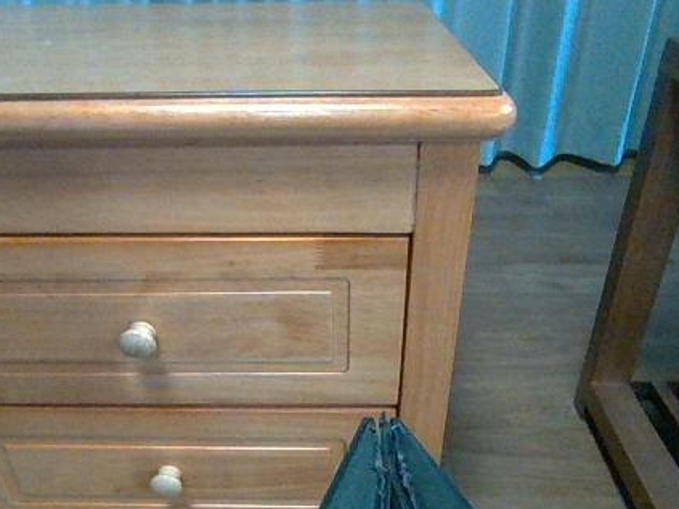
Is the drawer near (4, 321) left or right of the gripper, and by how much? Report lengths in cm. 23.3 to the left
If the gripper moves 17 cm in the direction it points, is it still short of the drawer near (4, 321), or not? yes
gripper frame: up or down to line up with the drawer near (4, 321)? down
